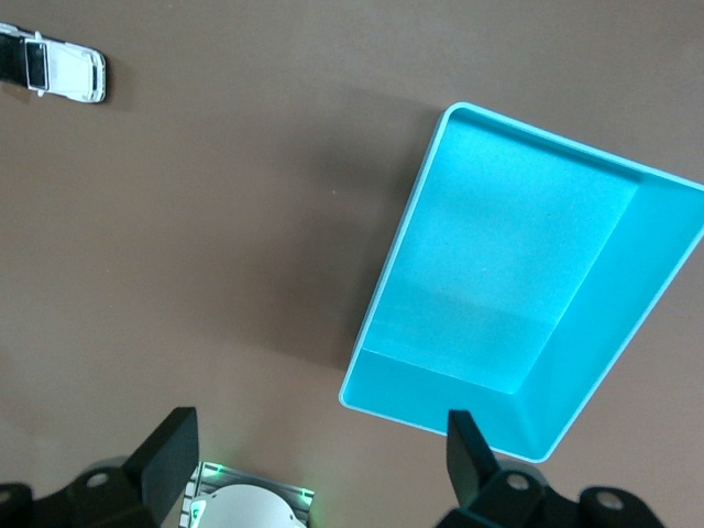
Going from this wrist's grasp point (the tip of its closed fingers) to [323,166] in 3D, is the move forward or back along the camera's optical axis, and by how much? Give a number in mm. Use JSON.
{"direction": "forward", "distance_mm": 293}

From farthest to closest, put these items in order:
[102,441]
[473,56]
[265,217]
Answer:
[102,441], [265,217], [473,56]

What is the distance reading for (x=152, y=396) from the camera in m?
0.602

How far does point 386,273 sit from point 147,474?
29.6 centimetres

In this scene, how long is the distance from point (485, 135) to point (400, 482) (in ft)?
1.645

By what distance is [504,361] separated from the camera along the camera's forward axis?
53.5cm

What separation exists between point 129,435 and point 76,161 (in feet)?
1.334

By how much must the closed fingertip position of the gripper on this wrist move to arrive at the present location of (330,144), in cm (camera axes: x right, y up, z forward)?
(-1.5, 18.7, 28.4)

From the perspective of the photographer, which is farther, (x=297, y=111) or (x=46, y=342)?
(x=46, y=342)

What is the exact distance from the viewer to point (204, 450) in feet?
2.087

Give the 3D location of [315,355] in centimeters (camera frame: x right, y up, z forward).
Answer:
(-5.1, -11.7, 55.3)

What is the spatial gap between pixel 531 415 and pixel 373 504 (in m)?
0.304

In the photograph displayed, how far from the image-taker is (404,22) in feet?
1.307

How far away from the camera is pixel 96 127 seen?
45.9 centimetres

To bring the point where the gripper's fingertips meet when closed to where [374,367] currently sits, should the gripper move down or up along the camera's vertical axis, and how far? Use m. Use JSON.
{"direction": "down", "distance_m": 0.065}

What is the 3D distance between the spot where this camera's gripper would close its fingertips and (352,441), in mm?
483

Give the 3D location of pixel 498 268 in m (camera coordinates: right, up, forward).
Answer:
(0.165, -0.004, 0.487)

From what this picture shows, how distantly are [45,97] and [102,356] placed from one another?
333 mm

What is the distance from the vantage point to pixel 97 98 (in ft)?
1.408

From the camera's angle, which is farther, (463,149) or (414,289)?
(414,289)

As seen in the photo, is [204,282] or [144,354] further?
[144,354]

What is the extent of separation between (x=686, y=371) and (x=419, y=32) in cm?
51.1

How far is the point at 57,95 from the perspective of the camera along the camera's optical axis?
1.476 feet

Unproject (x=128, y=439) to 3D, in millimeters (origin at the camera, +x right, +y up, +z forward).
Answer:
(-343, -263, 639)

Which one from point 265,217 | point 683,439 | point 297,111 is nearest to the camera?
point 297,111

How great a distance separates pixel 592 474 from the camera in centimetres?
59.8

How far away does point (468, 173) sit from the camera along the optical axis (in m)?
0.448
